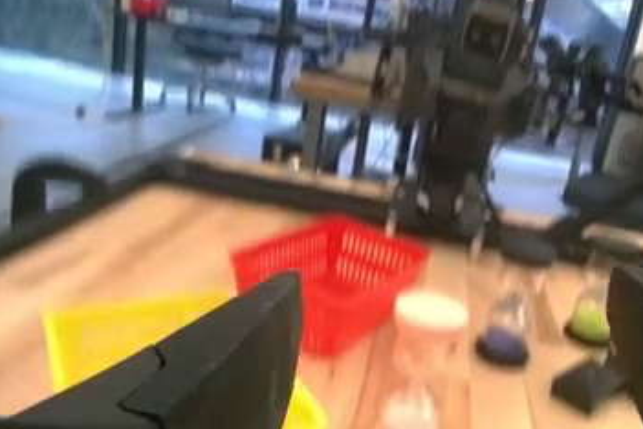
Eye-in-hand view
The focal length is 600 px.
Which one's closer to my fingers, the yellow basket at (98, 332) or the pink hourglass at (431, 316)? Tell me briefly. Nearer: the pink hourglass
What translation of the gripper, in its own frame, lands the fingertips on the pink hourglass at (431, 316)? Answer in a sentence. It's 0.2 cm to the right, 12.3 cm down and 19.4 cm forward in the gripper's frame.
